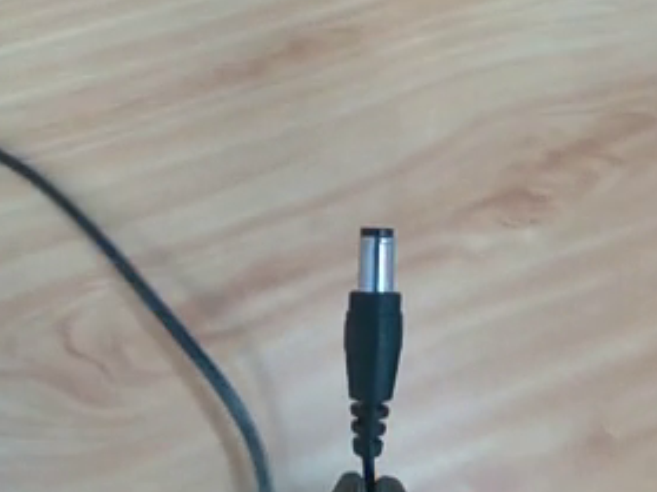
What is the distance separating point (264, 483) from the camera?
321 mm

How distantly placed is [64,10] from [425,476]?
0.695 feet

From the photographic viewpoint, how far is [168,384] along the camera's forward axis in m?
0.327

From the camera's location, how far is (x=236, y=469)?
0.328 meters

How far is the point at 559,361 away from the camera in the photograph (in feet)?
1.193

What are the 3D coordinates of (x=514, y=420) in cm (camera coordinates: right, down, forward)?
(7.4, 6.9, 35.6)

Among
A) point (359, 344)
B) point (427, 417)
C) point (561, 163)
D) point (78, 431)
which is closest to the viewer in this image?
point (359, 344)

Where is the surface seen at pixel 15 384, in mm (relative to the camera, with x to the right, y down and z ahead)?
(-107, 48, 315)

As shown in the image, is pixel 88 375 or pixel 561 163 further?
pixel 561 163

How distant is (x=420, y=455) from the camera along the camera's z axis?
345mm

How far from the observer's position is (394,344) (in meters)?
0.141

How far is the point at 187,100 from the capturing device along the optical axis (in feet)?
1.119

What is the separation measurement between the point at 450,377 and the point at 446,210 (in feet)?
0.213

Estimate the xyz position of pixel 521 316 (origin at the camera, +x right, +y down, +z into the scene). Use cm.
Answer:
(7.7, 2.8, 36.2)

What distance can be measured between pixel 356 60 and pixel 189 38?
2.44 inches

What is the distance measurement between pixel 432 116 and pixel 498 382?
106mm

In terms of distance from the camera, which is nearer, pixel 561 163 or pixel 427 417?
pixel 427 417

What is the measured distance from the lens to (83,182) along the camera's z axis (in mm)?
329

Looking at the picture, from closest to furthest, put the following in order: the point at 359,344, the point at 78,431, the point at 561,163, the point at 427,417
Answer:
the point at 359,344 < the point at 78,431 < the point at 427,417 < the point at 561,163

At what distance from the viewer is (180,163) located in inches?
13.30

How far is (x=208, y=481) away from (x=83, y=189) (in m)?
0.111

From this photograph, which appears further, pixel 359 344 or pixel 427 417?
pixel 427 417

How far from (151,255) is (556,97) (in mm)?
173
